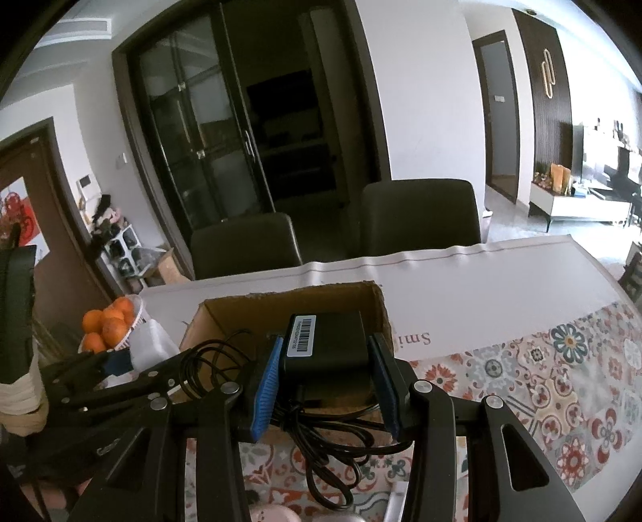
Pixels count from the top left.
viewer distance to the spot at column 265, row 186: 139.7 cm
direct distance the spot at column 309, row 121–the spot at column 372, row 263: 119.8 cm
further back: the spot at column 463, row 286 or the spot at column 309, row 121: The spot at column 309, row 121
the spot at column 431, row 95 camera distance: 91.8 cm
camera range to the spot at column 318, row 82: 111.6 cm
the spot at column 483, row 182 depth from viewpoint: 117.7 cm
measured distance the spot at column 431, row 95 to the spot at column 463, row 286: 109.0 cm
